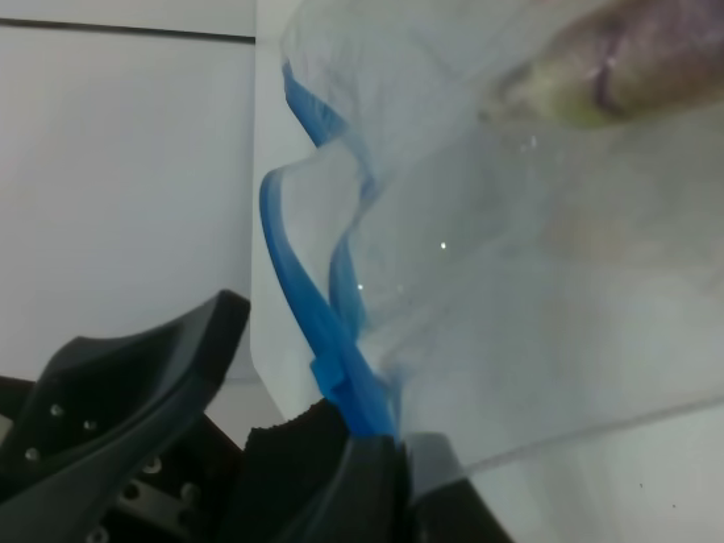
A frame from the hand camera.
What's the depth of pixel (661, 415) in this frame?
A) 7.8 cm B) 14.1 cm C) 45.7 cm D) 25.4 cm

D

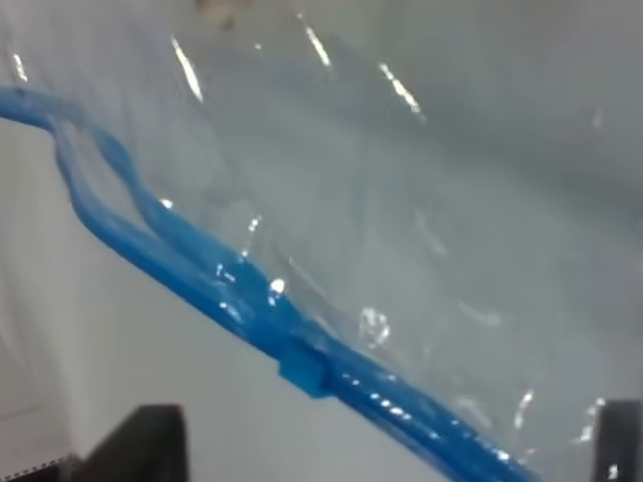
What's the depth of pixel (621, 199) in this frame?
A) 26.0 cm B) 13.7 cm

B

